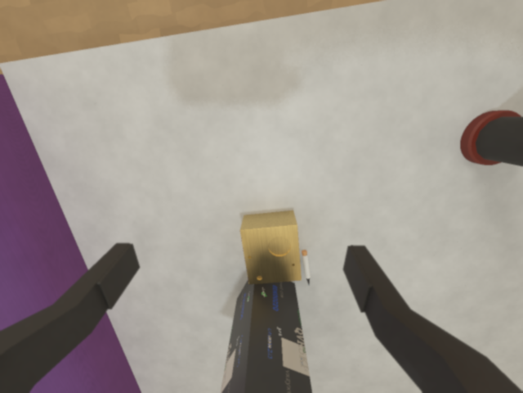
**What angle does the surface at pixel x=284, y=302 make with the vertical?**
roughly 0 degrees

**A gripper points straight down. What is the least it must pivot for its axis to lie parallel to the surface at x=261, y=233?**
roughly 90 degrees

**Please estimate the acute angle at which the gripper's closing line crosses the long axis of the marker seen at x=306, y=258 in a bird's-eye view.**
roughly 80 degrees

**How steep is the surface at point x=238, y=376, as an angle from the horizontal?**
roughly 90 degrees

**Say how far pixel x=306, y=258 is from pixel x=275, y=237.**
roughly 12 cm

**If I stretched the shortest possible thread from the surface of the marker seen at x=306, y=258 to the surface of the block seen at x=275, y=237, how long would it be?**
roughly 1 cm

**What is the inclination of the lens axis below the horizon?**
roughly 71 degrees

